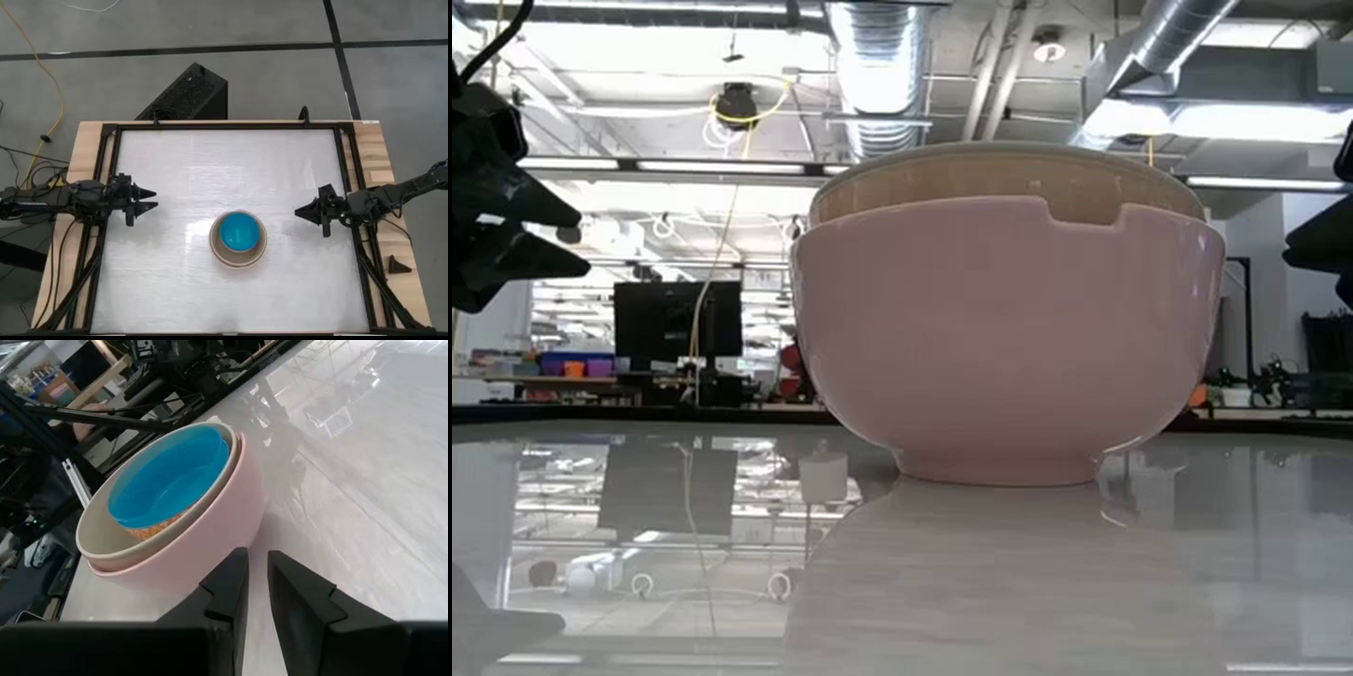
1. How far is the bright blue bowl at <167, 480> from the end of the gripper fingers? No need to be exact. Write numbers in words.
two hundred forty-eight millimetres
